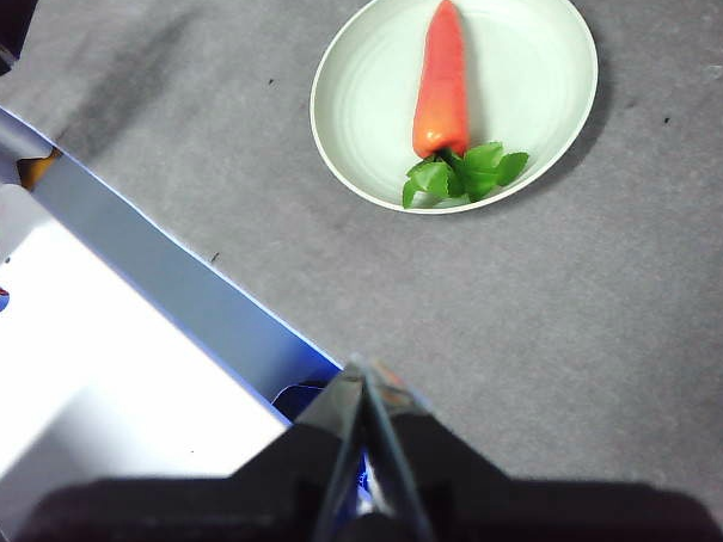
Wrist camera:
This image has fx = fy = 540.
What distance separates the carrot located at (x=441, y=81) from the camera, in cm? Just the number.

36.6

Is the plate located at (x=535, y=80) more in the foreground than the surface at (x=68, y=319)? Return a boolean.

True

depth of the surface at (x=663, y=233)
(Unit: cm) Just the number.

32.9

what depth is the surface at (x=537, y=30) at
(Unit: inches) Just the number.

15.2

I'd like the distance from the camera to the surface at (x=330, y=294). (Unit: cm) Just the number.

38.1

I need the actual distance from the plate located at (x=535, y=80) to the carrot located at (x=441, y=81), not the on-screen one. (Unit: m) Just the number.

0.071

